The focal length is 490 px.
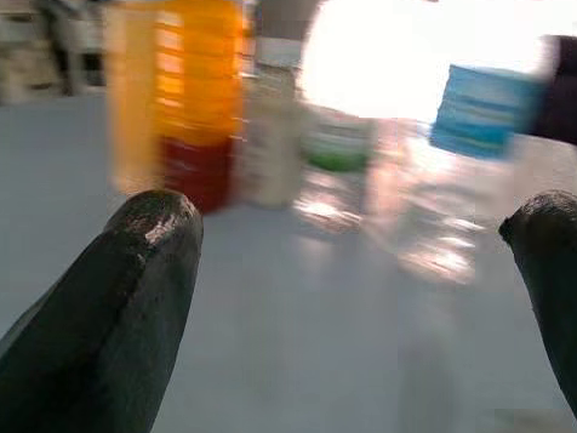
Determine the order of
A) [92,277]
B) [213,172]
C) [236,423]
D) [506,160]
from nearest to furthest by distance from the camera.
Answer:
[92,277] → [236,423] → [506,160] → [213,172]

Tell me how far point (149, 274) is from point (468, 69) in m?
0.27

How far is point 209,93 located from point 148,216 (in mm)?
307

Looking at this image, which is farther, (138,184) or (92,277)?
(138,184)

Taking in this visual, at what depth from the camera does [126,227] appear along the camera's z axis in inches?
3.14

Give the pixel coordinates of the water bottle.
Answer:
(483, 110)

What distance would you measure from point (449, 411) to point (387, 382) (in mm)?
32

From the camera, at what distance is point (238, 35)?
1.212 feet

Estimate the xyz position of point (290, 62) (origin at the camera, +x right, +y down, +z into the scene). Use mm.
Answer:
(2, -120, 377)

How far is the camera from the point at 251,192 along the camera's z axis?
1.422 ft

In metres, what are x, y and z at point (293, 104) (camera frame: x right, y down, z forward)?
(0.005, -0.088, 0.386)

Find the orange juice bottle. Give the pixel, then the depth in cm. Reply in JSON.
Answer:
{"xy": [200, 73], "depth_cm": 36.6}

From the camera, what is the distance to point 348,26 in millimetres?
353

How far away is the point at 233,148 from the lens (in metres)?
0.41

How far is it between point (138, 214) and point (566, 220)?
2.91 inches

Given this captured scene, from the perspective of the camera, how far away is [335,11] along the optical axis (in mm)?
363

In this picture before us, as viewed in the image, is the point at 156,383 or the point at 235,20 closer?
the point at 156,383

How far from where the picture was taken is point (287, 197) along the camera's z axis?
1.395ft

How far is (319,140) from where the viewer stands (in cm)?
38.3
